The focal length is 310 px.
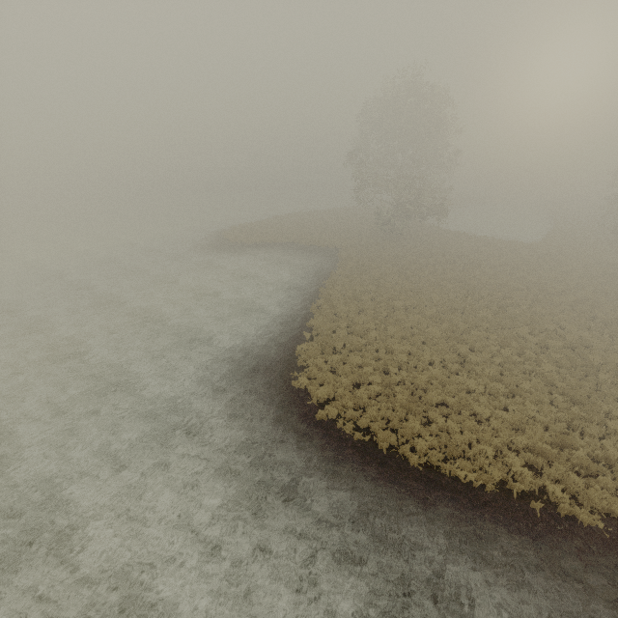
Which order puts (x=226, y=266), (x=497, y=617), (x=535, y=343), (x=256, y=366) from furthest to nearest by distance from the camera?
(x=226, y=266)
(x=535, y=343)
(x=256, y=366)
(x=497, y=617)

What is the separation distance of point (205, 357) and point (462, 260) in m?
27.3

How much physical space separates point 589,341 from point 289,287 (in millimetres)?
20871

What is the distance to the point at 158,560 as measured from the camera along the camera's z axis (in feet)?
30.3

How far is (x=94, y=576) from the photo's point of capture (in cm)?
892

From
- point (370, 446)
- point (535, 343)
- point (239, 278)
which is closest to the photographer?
point (370, 446)

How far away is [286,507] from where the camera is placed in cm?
1052

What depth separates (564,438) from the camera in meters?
12.3

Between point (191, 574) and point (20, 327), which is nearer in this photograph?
point (191, 574)

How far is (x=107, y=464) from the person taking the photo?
12.0 meters

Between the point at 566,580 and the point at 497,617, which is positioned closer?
the point at 497,617

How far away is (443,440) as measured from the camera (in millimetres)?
12492

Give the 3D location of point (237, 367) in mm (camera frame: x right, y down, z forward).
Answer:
(-3991, 3241, 17141)

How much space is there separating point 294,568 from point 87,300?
81.3 ft

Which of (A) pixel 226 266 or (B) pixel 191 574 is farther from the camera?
(A) pixel 226 266

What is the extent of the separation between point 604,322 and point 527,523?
18.3 meters

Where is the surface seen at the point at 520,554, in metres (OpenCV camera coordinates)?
(6.33, 7.34, 9.23)

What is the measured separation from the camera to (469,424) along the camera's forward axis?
12820 mm

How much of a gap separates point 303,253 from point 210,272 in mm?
10951

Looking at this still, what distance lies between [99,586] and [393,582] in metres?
8.28

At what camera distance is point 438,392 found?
14.9 metres
